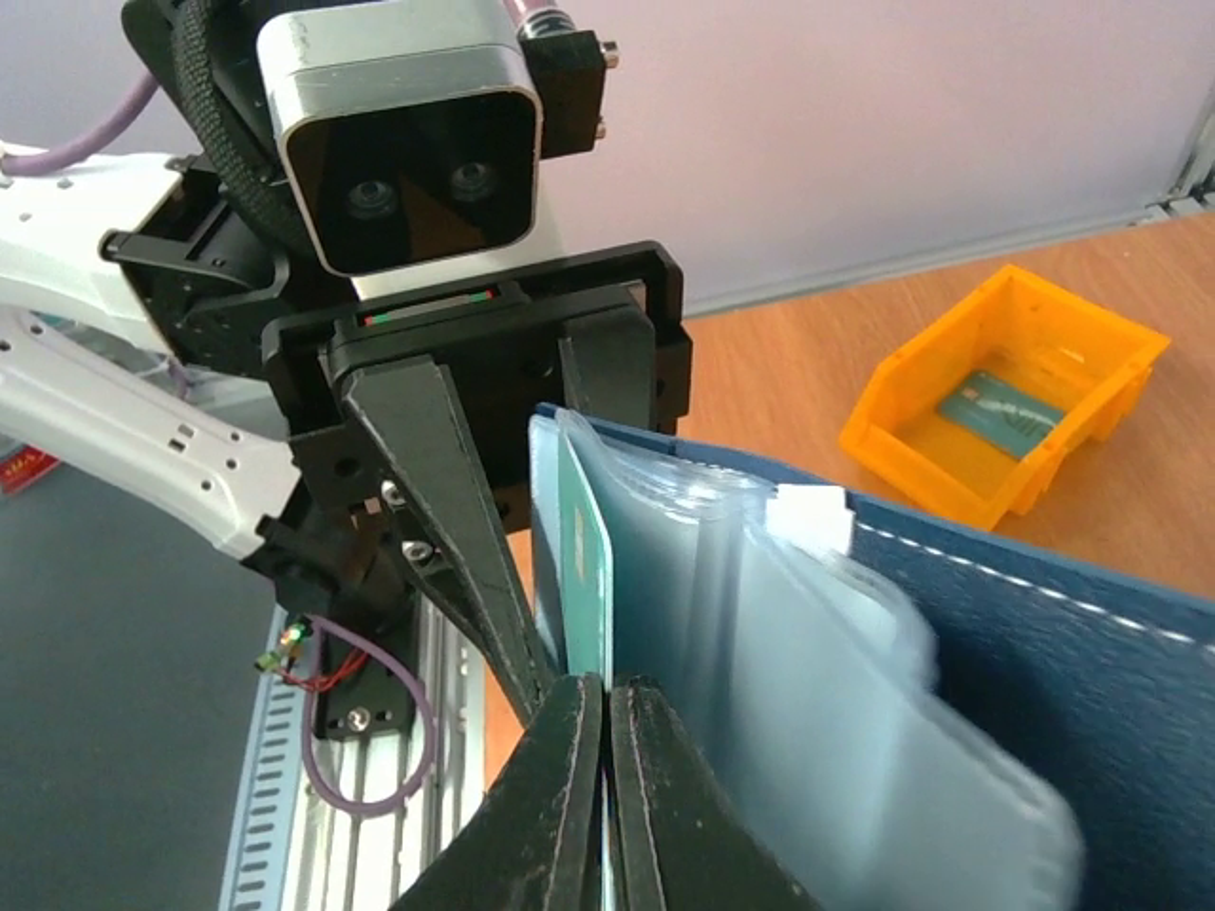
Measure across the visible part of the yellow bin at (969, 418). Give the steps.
Actual size ≈ 12.2 cm
Edges: (922, 332), (1075, 445)
Size in the image = √((1075 − 922)² + (445 − 332)²) = 190 px
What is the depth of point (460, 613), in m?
0.17
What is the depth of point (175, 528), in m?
0.66
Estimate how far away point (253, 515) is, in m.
0.42
